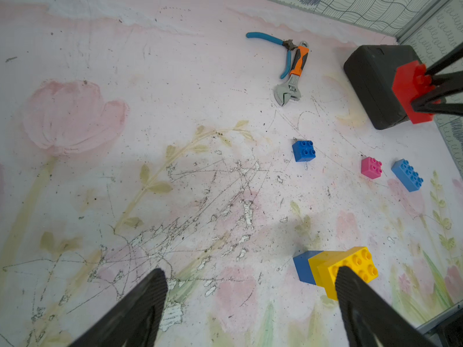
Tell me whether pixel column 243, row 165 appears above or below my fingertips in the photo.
Above.
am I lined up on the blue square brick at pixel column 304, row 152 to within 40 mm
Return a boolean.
false
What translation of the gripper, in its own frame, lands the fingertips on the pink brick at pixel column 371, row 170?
Right: 24.2 cm / down: 9.1 cm / forward: 28.5 cm.
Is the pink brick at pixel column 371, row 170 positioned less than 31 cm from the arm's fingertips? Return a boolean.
false
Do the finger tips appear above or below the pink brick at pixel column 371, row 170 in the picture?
Below.
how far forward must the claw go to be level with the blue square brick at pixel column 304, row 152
About 25.7 cm.
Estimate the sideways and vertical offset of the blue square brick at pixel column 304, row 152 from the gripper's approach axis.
Right: 9.4 cm / down: 4.3 cm.
